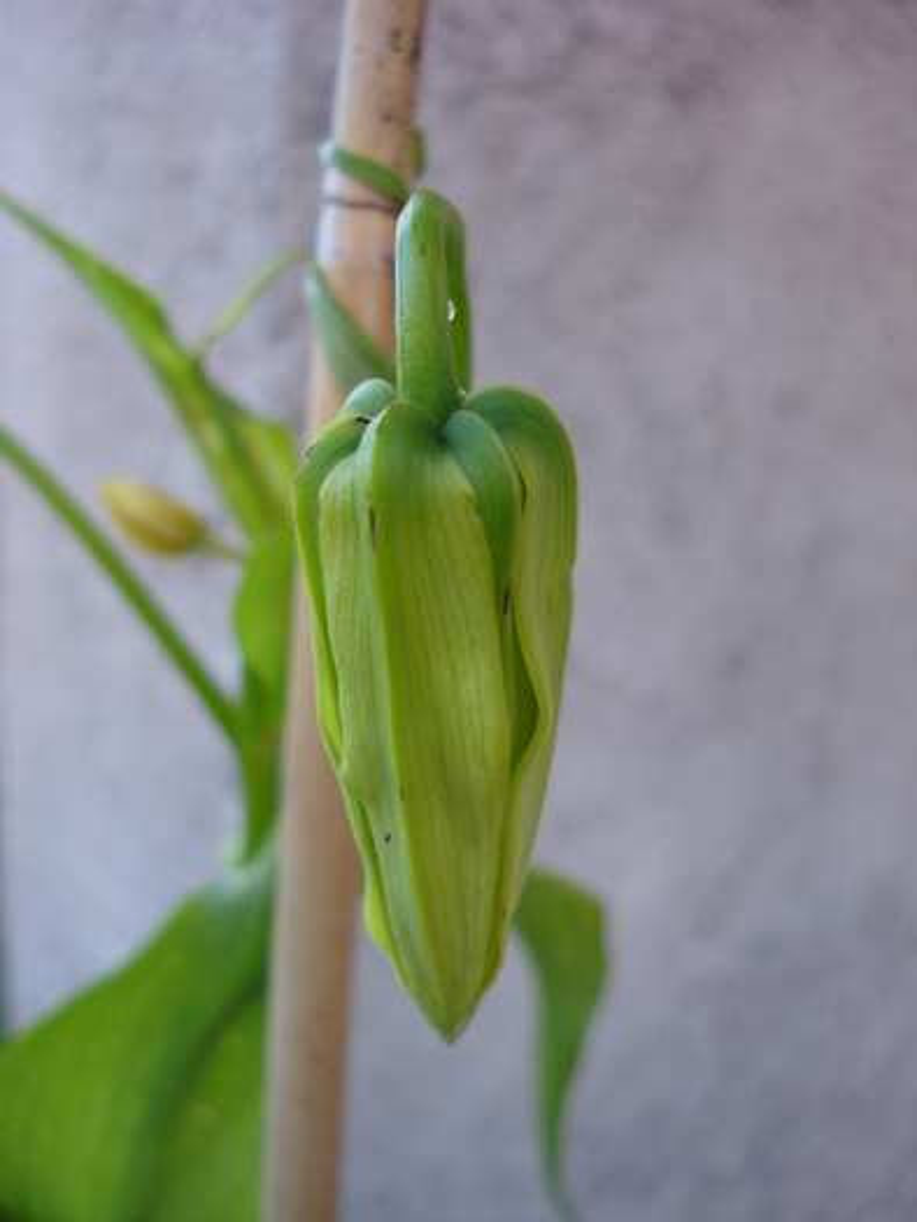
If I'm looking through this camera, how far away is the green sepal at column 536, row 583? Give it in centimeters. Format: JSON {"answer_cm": 9.7}
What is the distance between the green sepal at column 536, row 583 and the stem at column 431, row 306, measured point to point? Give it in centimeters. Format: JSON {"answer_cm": 2.1}
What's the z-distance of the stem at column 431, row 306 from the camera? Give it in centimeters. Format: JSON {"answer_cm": 9.1}
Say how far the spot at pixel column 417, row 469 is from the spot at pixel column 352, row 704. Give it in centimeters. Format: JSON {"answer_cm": 1.8}
